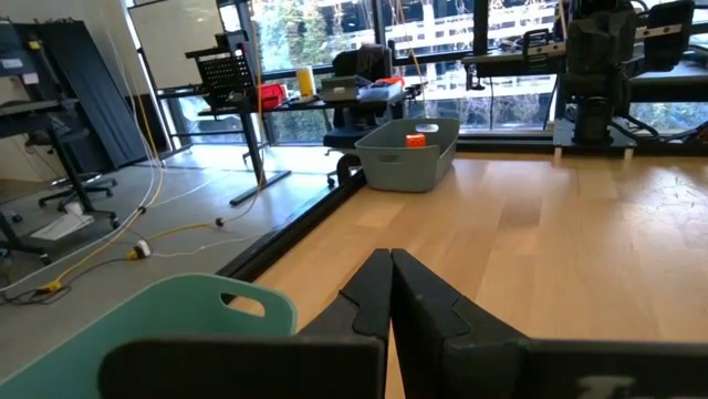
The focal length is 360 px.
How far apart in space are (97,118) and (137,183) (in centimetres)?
89.4

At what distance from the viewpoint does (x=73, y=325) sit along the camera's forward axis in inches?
72.00

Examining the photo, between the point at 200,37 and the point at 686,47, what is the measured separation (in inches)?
163.76

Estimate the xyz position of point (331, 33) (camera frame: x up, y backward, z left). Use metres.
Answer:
(1.536, -3.237, 0.235)

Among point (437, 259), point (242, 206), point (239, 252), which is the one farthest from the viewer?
point (242, 206)

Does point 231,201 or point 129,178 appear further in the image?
point 129,178

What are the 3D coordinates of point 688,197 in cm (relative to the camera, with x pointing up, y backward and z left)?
(0.7, -46.4, -43.3)

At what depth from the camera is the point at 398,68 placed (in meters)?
2.961

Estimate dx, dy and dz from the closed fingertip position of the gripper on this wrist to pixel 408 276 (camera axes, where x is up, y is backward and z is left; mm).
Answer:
(2, 25, -2)

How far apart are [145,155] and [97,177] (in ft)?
1.949

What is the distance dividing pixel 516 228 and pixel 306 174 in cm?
318.9

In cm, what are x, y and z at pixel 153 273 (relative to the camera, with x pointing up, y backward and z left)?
(-43.0, -220.1, 126.2)

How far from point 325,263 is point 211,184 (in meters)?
3.525

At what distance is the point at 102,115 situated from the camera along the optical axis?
13.290 ft

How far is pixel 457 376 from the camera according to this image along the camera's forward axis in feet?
0.170

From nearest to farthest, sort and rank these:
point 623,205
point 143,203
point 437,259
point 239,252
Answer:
1. point 437,259
2. point 623,205
3. point 239,252
4. point 143,203

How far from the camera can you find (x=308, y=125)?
4092 millimetres

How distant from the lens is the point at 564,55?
0.517 meters

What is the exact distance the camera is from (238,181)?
11.939 feet

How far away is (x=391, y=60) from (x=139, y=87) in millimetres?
3239

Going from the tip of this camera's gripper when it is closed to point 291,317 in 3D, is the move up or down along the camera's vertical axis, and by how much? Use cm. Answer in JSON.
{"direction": "down", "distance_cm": 5.8}

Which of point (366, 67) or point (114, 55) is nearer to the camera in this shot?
point (366, 67)

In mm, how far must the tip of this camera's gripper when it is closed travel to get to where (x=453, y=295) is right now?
37

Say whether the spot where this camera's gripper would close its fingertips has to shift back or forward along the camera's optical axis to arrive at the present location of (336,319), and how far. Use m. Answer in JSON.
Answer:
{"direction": "back", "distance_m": 0.046}

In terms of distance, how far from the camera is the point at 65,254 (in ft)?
8.692

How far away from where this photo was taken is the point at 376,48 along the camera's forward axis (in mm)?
2595
